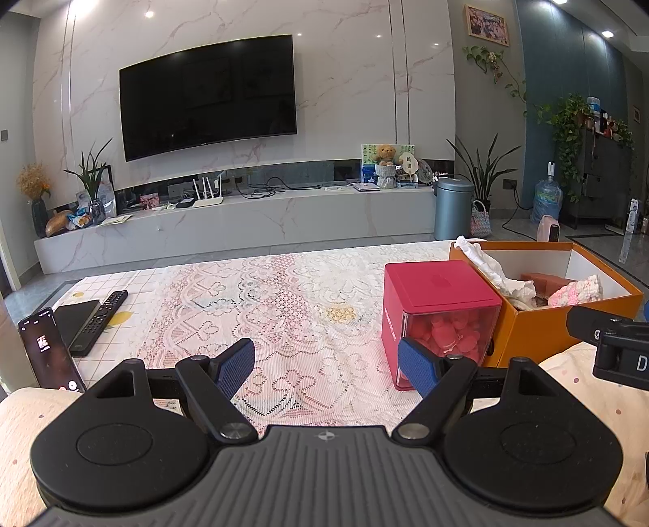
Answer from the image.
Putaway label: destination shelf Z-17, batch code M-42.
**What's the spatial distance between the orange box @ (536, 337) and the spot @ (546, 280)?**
0.189 m.

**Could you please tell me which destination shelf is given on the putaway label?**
Shelf Z-17.

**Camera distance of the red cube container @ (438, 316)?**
0.302 m.

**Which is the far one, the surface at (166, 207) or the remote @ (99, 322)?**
The surface at (166, 207).

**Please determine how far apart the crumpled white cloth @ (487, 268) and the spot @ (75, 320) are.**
0.739 m.

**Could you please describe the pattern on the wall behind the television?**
The wall is pale with grey, marble-like veining.

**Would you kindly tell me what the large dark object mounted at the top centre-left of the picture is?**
It is a flat-screen television.

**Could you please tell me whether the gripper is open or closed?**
It is open.

